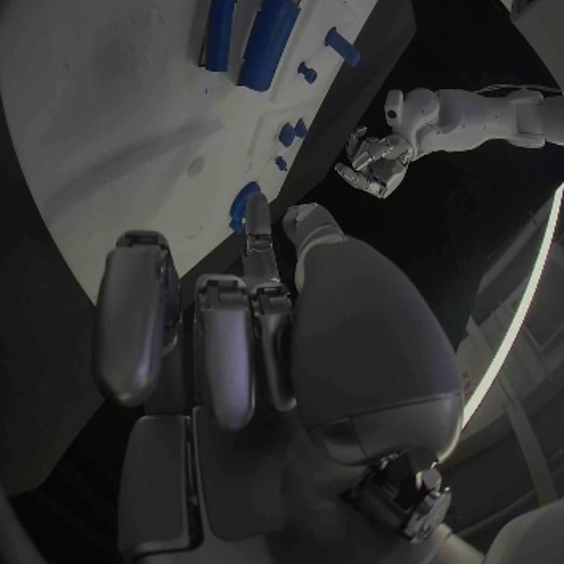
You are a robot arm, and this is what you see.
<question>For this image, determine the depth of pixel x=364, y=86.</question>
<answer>0.446 m</answer>
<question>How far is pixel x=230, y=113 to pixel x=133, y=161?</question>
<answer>0.103 m</answer>
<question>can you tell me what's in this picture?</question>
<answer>a wrist camera view of a dark robot hand near a pale table with several blue objects on it, with another robot arm and hand off to the right.</answer>
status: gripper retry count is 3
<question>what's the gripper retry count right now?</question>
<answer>the gripper retry count is 3.</answer>
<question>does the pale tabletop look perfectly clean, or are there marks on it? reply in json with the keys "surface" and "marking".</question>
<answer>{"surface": "pale tabletop", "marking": "darker smudges and streaks"}</answer>
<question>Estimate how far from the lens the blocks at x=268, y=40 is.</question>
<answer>0.111 m</answer>
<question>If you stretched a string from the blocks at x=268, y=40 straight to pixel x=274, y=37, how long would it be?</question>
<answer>0.005 m</answer>
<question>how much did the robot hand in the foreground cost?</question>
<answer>can't tell from a photo</answer>
